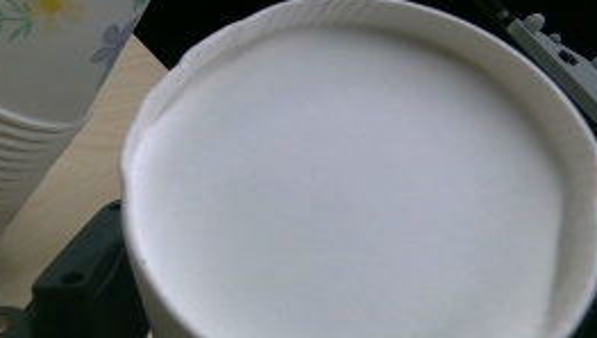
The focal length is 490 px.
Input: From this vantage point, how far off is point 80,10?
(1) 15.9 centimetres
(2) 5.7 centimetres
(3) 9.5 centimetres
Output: 1
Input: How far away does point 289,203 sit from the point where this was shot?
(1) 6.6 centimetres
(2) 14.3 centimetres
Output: 1
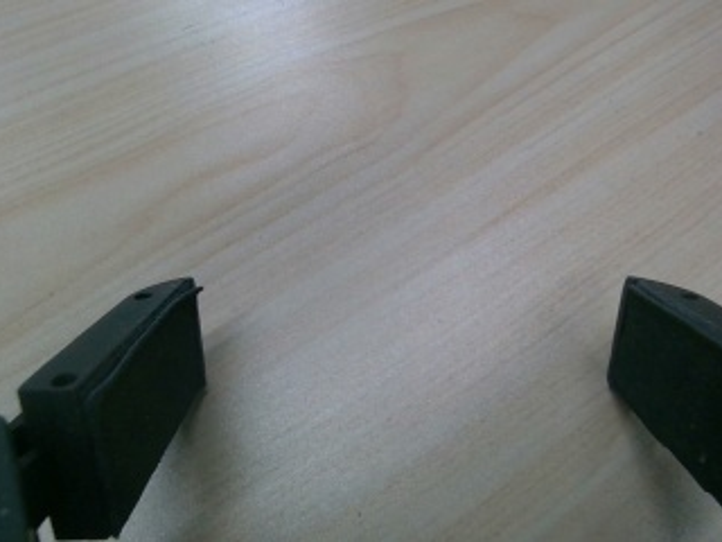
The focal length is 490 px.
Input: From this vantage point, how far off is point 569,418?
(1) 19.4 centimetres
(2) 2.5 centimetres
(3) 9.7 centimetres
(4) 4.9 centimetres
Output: 3
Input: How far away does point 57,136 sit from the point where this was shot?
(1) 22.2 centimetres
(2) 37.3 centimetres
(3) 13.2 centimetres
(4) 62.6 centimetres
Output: 3
